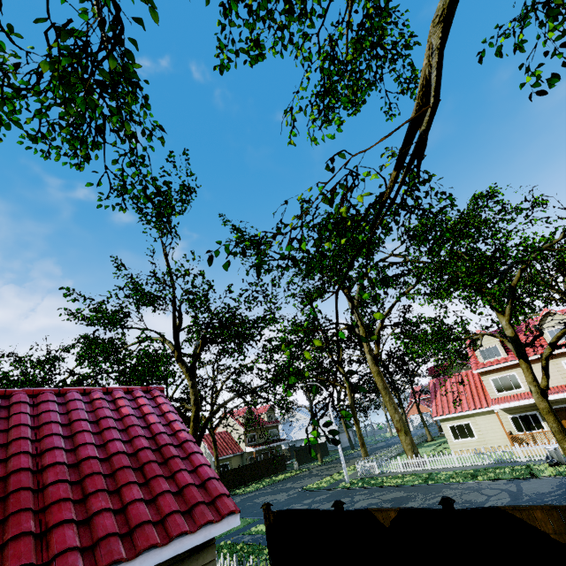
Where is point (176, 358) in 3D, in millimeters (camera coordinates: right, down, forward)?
(-4969, 3526, 13195)

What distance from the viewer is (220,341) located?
44.4ft

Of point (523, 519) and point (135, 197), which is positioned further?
point (135, 197)

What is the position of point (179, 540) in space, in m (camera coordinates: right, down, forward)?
(-1.83, 4.58, 5.03)

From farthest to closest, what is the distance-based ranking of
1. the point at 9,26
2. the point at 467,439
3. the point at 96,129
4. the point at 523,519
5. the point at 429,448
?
the point at 429,448, the point at 467,439, the point at 523,519, the point at 9,26, the point at 96,129

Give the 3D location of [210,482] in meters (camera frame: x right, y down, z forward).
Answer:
(-1.63, 4.46, 6.34)

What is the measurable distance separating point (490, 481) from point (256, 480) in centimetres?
2823

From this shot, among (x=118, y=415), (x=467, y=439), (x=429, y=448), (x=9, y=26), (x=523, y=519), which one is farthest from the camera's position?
(x=429, y=448)

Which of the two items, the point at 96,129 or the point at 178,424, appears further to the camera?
the point at 178,424

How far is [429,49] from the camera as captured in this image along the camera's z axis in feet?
8.54

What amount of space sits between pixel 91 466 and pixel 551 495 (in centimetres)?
1903

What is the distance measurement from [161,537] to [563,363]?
95.1 feet

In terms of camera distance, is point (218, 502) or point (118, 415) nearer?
point (218, 502)

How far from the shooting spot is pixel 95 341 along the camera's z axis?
17.8m

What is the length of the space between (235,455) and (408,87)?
1852 inches

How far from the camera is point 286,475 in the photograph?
119 feet

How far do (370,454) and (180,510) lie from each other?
42424 millimetres

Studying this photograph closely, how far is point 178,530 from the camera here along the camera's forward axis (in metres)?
5.04

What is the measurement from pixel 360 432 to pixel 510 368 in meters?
18.0

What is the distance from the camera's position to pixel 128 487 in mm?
5469

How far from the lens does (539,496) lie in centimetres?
1335

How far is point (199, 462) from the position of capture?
6.74 meters

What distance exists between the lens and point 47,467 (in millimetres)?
5277
